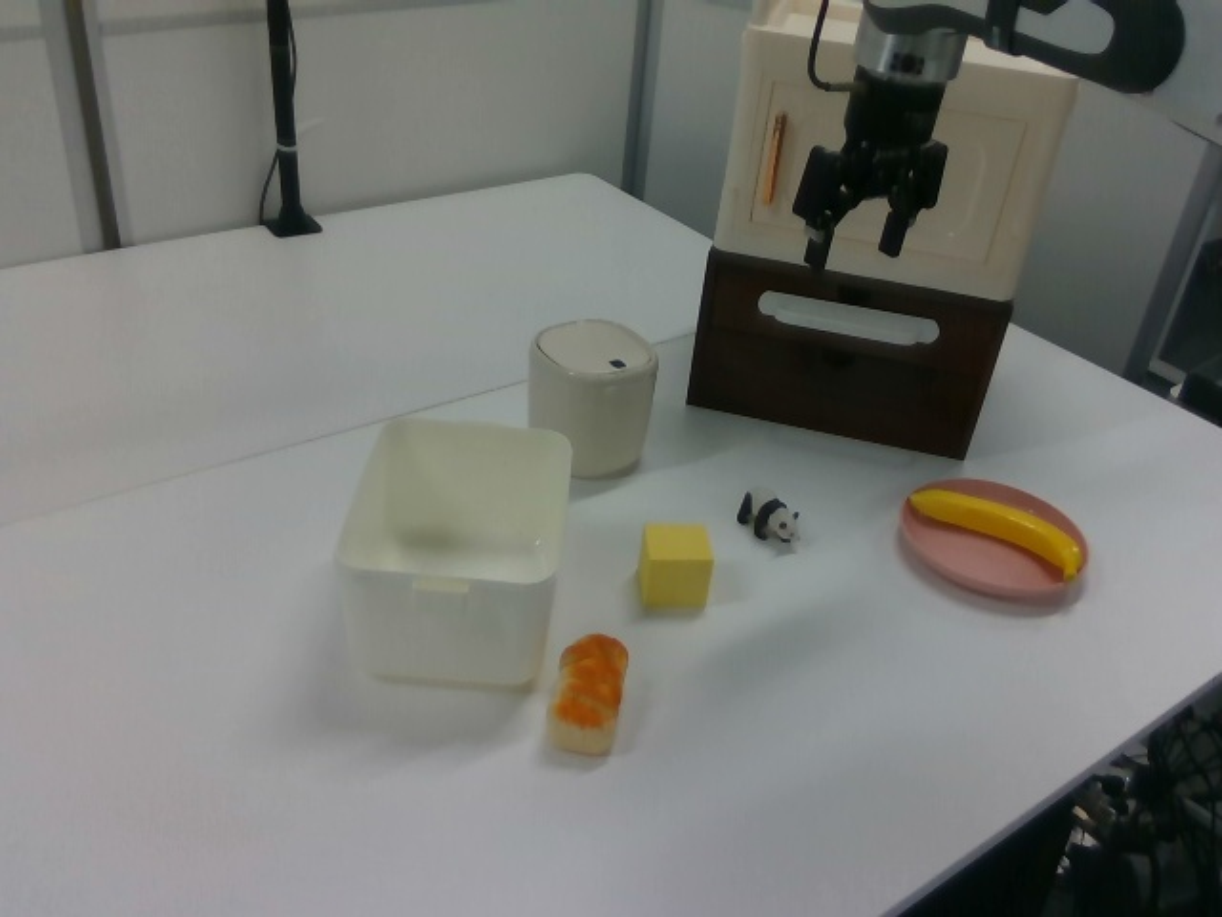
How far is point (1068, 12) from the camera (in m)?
0.695
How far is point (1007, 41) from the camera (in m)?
0.734
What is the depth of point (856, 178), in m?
0.988
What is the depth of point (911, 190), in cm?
102.3
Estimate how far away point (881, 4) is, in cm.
80.0
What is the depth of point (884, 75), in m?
0.943
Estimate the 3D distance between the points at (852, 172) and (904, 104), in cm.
7.0
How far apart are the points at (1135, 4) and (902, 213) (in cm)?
39.2
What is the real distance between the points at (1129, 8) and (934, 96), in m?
0.283
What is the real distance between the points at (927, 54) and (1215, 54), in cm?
29.0
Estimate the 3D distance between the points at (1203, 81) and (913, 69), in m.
0.291
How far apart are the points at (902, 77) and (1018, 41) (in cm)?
21.8
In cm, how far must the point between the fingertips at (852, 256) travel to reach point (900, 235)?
4.9
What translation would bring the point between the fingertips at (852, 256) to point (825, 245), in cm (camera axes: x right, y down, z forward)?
-3.2, -0.2, -4.3
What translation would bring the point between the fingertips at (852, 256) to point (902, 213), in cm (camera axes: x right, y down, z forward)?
4.5, -3.9, -0.2
